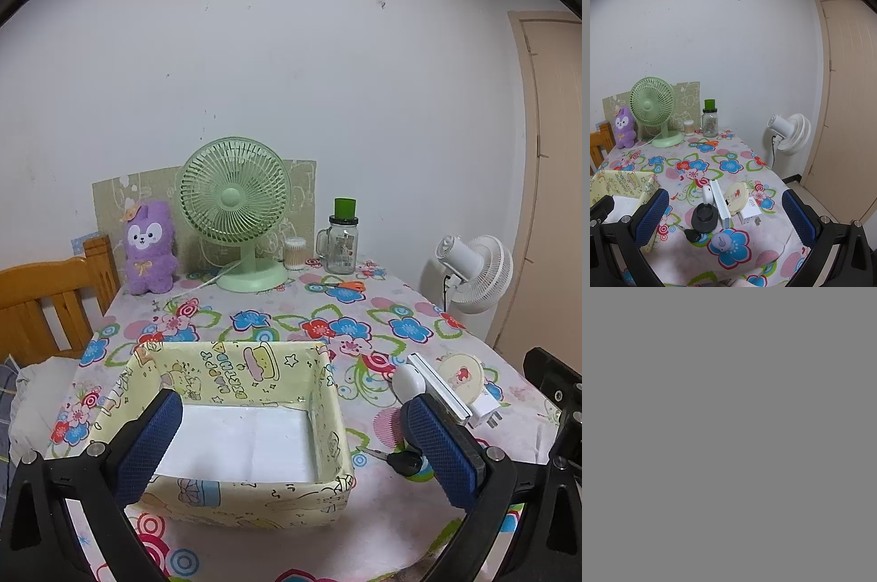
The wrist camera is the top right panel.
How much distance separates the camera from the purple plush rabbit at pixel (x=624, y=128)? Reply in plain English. Looks like 0.518 m.
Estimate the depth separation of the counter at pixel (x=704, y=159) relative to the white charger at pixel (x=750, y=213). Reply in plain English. I'd say 0.234 m.
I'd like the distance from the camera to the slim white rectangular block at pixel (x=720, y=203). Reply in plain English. Somewhere near 0.264 m.
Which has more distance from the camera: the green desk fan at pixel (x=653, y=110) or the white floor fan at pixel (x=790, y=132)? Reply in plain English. The white floor fan sits farther back.
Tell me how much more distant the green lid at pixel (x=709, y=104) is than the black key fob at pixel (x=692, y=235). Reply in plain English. Something like 0.401 m.
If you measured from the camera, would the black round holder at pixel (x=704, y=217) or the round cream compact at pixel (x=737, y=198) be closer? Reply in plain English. The black round holder is the nearer one.
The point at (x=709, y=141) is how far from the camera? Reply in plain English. The depth is 0.641 m.
